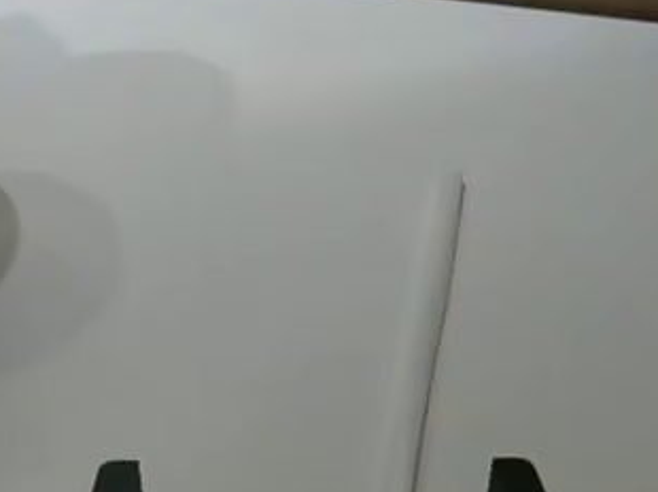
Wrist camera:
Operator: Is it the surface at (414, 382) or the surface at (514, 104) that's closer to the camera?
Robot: The surface at (414, 382)
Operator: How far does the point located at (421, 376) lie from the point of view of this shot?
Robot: 0.257m
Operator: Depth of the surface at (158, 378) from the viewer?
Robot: 0.245m
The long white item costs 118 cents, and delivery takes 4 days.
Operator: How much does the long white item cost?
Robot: The long white item costs 118 cents.
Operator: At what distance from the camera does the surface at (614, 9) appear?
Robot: 0.415m
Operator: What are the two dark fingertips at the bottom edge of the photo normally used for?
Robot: They are normally used for gripping and holding objects.
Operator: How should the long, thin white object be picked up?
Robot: Gently, across its narrow sides.
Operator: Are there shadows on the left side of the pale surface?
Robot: Yes, there are.
